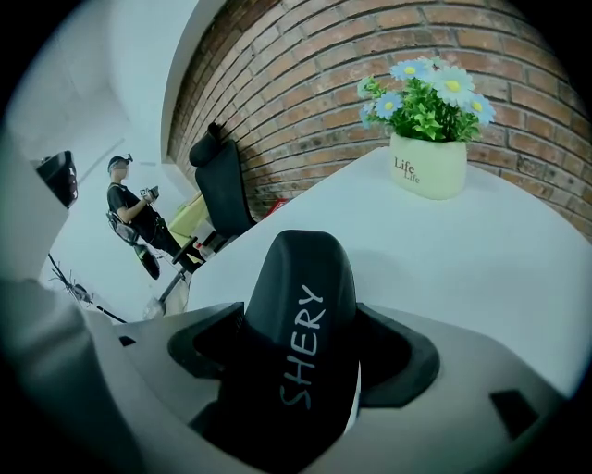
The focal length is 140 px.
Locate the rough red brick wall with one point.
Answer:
(304,83)

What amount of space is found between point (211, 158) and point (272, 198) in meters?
0.449

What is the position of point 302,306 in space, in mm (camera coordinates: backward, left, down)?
(-86, -5, 46)

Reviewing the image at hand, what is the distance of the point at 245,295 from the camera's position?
179 millimetres

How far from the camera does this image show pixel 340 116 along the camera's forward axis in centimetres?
33.7

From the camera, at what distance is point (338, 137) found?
0.397m

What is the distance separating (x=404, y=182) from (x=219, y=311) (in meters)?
0.273

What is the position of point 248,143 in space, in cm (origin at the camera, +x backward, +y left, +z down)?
(-61.8, 23.7, -48.3)

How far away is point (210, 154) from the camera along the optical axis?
645 millimetres

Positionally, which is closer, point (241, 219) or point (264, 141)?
point (264, 141)

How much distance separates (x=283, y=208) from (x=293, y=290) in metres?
0.229

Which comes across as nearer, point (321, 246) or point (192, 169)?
point (321, 246)

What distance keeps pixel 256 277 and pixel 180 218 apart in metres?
1.258

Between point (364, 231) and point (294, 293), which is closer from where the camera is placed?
point (294, 293)

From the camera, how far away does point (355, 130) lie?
0.348m

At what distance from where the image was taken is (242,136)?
23.56 inches

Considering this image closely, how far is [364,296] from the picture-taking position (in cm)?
11.7

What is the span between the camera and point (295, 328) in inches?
3.03
